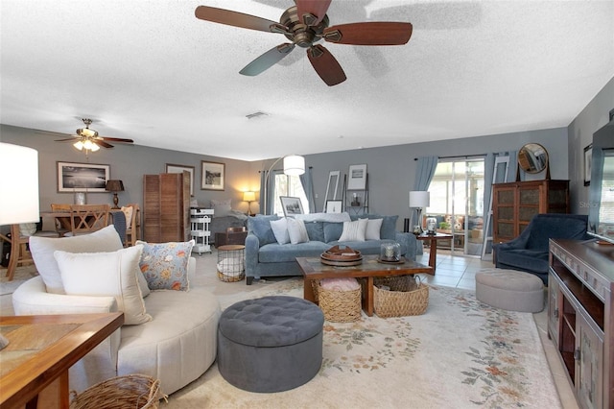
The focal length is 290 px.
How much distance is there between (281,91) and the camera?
331 centimetres

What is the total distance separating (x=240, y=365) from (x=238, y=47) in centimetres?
234

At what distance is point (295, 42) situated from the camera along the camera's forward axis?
179 cm

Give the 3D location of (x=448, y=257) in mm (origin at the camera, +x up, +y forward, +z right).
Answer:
(-1051, 5750, 2793)

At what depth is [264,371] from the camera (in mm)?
1650

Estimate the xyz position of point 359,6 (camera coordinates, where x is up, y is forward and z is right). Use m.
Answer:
(1.30, 1.90, 0.34)

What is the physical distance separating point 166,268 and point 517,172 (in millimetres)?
5744

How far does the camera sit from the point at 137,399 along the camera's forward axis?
4.47ft

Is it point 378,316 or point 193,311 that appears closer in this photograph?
point 193,311

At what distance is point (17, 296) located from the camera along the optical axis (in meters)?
1.54

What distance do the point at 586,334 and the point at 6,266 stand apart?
704 centimetres

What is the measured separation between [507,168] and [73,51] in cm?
632

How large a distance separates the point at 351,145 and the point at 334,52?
428cm

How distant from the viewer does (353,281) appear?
281cm

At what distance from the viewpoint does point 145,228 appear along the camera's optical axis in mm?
6262

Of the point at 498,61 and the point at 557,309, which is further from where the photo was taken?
the point at 498,61

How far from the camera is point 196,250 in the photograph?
6133 millimetres

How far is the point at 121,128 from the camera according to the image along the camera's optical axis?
4.98 meters

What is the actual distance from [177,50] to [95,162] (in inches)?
191

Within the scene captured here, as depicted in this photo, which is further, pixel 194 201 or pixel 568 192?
pixel 194 201

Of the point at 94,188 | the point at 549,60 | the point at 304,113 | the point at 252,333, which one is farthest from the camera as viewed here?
the point at 94,188

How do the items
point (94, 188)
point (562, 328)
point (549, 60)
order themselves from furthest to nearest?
point (94, 188), point (549, 60), point (562, 328)

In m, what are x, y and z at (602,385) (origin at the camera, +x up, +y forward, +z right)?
(-0.74, 1.20, 1.22)
